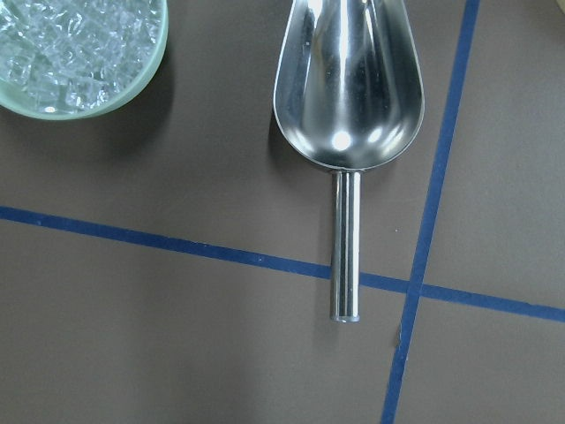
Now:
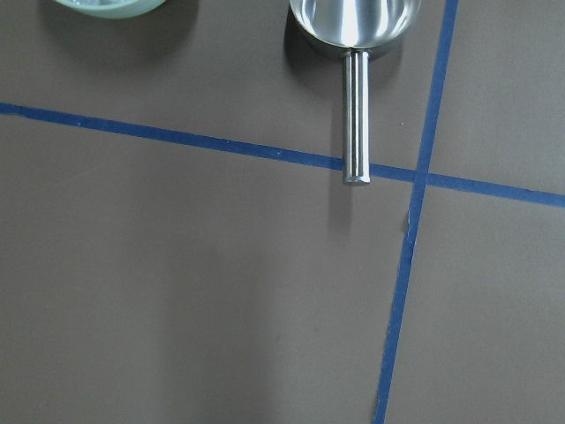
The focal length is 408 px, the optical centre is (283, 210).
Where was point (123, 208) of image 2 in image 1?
[88, 316]
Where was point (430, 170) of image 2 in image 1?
[424, 281]
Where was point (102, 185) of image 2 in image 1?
[66, 290]
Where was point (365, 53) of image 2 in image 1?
[356, 173]
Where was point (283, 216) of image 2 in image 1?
[265, 328]
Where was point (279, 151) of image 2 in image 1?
[261, 257]
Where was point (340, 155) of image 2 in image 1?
[328, 263]
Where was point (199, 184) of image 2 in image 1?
[172, 291]
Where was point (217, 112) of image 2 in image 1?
[193, 213]
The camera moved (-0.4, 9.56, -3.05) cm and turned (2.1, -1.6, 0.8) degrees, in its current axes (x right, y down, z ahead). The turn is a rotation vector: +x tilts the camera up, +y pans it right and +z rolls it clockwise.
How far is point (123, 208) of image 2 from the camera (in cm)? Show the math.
Match in image 1: (88, 316)
Lens distortion: small
Corrected for the turn = (88, 316) rotated by (-2.1, 1.6, -0.8) degrees = (101, 333)
Disparity in y = 333 - 208 = 125 px
Pixels from centre = 333 - 210 = 123 px
Depth = (focal length * move down - pixels from centre * move ahead) / disparity = (408 * 9.56 - 123 * (-3.05)) / 125 = (3900.48 - (-375.15)) / 125 = 4275.63 / 125 = 34.2 cm
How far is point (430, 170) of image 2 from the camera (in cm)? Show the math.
Match in image 1: (424, 281)
Lens distortion: small
Corrected for the turn = (424, 281) rotated by (-2.1, 1.6, -0.8) degrees = (439, 295)
Disparity in y = 295 - 170 = 125 px
Pixels from centre = 295 - 210 = 85 px
Depth = (focal length * move down - pixels from centre * move ahead) / disparity = (408 * 9.56 - 85 * (-3.05)) / 125 = (3900.48 - (-259.25)) / 125 = 4159.73 / 125 = 33.3 cm
